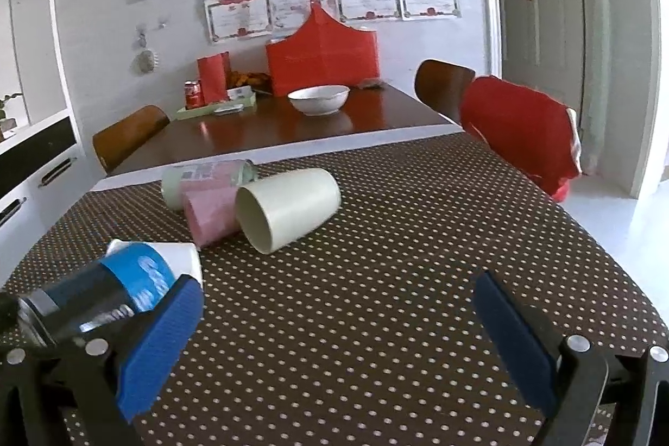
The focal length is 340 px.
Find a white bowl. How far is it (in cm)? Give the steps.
Position in the image: (323, 99)
Edge pixels: (291, 104), (347, 98)
Span in pixels = √((347 − 291)² + (104 − 98)²) = 56 px
Physical span ≈ 15.0 cm
Distance = focal length × physical span / span in pixels = 340 × 15.0 / 56 = 91.1 cm
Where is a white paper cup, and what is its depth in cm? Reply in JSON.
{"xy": [181, 256], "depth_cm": 28.6}
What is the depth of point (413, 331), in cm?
24.5
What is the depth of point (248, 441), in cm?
16.5
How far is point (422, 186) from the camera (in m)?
0.463
